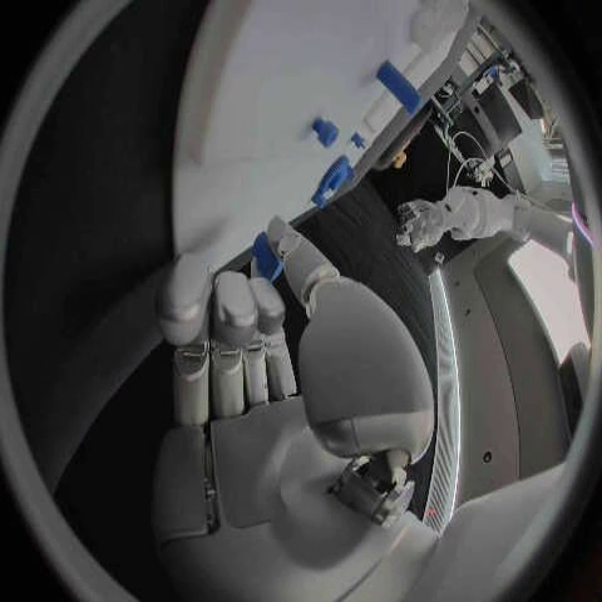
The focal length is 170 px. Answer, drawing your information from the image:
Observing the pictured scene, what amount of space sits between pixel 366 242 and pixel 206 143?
5.467ft

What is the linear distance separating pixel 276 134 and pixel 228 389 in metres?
0.108

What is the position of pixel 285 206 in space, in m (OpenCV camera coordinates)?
(-0.013, -0.097, 0.203)

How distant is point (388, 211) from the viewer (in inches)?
88.31

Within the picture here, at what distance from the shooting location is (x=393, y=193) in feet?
7.368

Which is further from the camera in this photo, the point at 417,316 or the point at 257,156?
the point at 417,316

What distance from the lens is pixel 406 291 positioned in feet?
5.683

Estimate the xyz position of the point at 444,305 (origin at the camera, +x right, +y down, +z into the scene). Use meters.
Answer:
(2.436, 0.051, 2.152)

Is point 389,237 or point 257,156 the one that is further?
point 389,237

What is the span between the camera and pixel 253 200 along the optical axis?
0.131m

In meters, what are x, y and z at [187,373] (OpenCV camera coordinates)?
(-0.053, 0.028, 0.071)

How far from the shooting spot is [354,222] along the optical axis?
1486 mm

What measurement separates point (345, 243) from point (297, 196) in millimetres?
1165

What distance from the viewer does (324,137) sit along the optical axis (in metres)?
0.079

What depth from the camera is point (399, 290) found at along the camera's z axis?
1613 mm

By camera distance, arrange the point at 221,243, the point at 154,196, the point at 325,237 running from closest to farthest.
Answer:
the point at 154,196 < the point at 221,243 < the point at 325,237

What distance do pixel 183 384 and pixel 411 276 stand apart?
2.537 m

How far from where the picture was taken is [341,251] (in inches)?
48.02

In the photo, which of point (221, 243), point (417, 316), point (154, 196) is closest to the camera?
point (154, 196)

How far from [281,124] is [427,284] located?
3.266 m

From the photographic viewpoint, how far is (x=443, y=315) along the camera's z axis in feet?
6.831

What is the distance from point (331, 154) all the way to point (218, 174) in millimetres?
167

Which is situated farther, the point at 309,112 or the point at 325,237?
the point at 325,237
